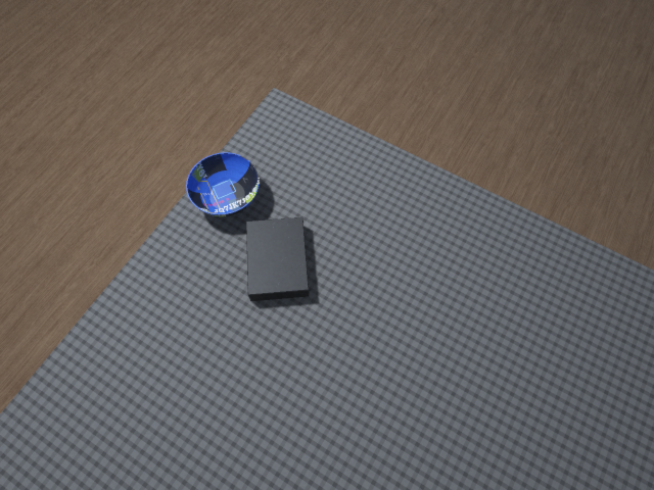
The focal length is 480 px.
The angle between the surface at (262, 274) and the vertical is 90°.
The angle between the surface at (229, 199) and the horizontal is 0°.
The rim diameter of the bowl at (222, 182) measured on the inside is 0.09 m.
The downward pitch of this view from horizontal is 66°.
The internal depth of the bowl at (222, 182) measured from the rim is 0.03 m.
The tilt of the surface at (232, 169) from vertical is 42°.
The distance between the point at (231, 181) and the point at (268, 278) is 0.16 m.
